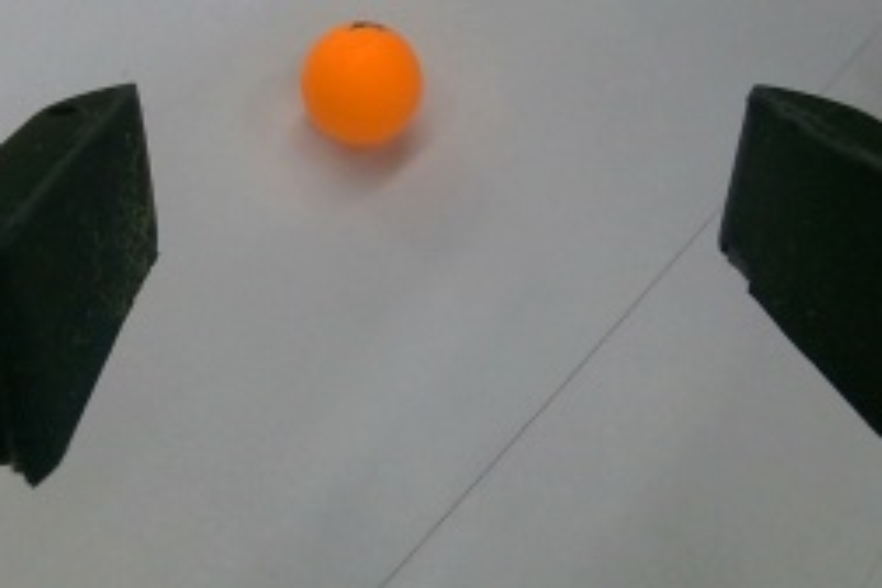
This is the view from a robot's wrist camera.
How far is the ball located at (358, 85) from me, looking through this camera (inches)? 9.3 in
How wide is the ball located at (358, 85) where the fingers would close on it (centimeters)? 3.9 cm
